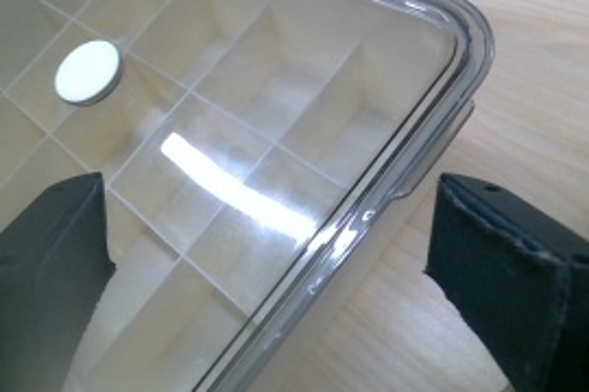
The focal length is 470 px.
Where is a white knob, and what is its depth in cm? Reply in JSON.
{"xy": [86, 72], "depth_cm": 22.2}
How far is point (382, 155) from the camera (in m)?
0.155
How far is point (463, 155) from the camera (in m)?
0.228
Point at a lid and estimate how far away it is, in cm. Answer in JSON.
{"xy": [441, 31], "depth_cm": 17.5}
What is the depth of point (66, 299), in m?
0.076
